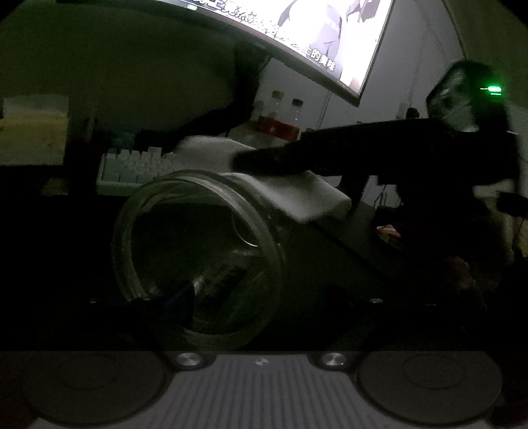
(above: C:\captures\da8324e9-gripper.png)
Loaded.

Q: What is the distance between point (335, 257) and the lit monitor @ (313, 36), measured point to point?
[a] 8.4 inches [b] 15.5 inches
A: b
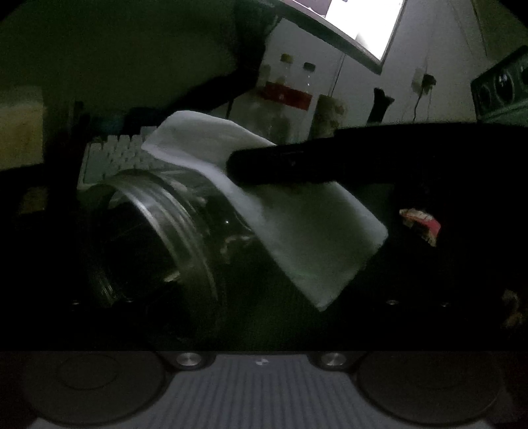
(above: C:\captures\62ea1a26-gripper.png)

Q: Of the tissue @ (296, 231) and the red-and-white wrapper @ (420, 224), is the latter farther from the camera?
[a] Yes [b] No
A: a
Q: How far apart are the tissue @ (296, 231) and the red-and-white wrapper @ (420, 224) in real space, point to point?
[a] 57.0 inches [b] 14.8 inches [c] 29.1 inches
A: b
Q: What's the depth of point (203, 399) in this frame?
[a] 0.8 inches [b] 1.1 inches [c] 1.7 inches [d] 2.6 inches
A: c
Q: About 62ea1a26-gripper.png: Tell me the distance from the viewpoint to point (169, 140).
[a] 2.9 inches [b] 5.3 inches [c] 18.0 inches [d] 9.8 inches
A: b
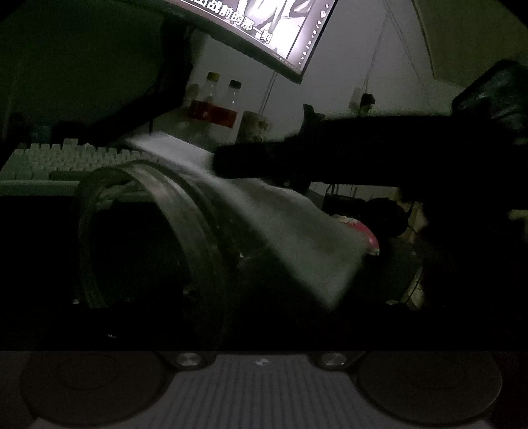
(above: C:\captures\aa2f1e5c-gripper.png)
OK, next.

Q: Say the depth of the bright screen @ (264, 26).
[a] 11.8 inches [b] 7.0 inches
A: a
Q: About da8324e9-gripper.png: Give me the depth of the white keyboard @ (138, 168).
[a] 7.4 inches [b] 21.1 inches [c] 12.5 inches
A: c
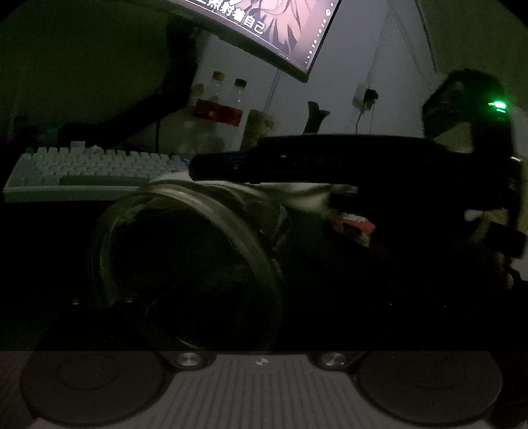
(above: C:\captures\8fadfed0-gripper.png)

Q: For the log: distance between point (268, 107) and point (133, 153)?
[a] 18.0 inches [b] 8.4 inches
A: a
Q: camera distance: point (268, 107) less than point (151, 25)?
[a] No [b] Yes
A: a
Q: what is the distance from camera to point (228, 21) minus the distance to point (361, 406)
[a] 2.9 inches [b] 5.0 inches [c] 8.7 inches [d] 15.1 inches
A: c
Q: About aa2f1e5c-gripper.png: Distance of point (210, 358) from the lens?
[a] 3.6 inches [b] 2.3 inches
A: b
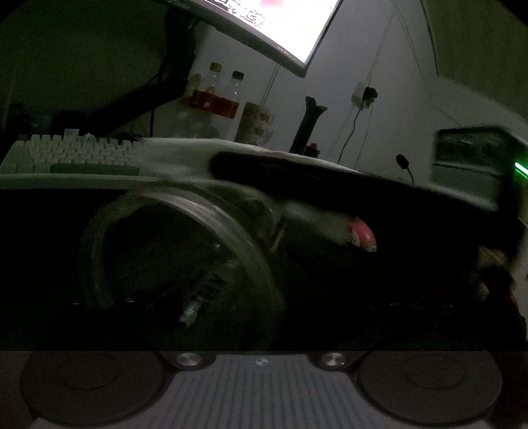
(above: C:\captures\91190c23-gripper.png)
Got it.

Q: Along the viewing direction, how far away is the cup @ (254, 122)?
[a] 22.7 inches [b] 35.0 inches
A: a
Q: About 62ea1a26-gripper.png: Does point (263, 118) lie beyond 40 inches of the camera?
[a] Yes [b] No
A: b
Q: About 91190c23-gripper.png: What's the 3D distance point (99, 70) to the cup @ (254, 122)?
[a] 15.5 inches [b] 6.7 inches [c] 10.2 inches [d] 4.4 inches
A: a
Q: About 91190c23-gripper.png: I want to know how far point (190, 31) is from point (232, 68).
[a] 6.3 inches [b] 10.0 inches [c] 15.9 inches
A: a
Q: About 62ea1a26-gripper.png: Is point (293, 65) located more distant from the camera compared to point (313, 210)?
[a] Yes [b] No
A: a
